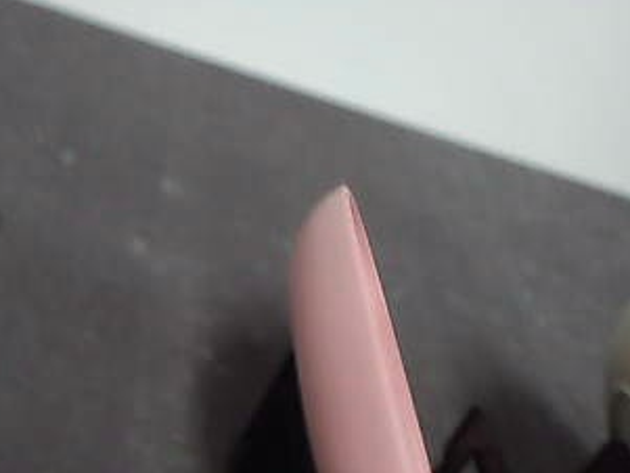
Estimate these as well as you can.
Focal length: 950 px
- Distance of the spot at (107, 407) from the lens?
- 42.6 centimetres.
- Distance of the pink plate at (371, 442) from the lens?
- 25.3 centimetres.
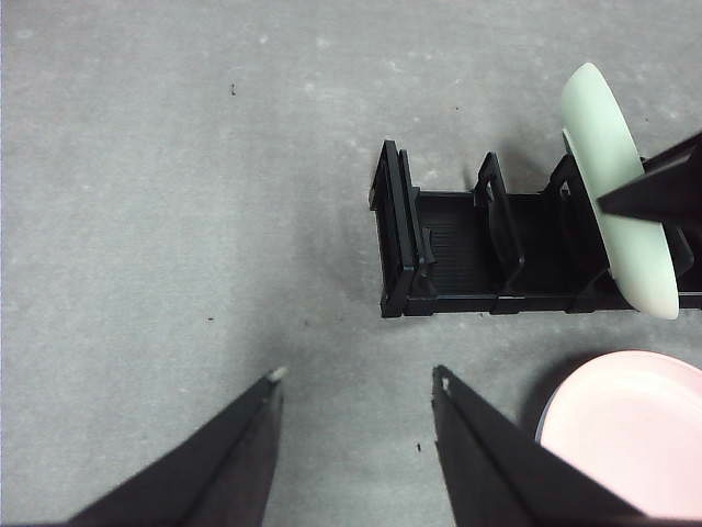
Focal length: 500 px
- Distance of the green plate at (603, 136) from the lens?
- 30.4 centimetres.
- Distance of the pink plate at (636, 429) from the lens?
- 38.2 centimetres.
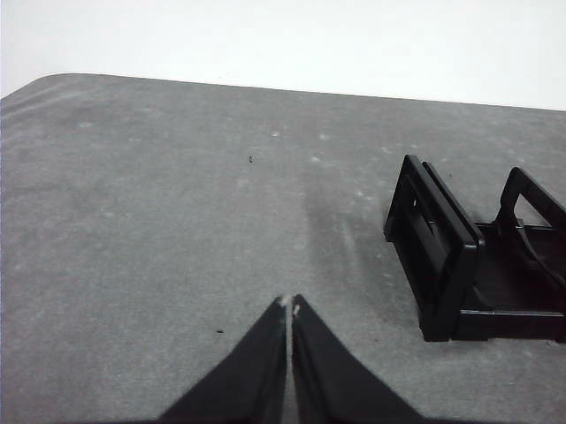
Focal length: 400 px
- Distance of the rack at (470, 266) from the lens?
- 23.0 centimetres.
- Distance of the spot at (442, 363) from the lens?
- 25.1 centimetres.
